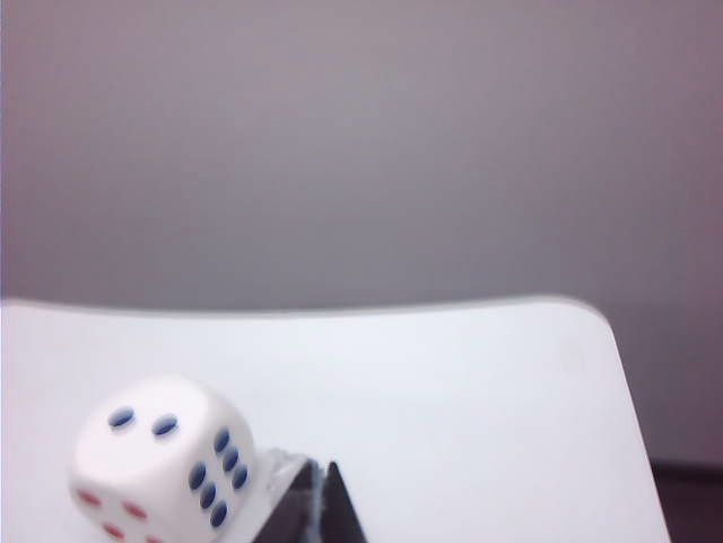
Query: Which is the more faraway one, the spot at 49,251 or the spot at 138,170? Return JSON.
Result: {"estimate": "spot at 49,251"}
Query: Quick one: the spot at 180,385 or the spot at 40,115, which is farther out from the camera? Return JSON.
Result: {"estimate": "spot at 40,115"}
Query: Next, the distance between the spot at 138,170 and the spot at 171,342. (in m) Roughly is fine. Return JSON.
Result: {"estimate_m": 0.45}
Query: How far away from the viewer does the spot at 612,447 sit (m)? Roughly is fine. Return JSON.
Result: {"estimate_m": 0.34}
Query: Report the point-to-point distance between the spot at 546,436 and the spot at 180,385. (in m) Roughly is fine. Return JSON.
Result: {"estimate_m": 0.25}
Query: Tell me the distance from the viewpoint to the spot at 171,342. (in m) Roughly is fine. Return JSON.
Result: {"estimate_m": 0.52}
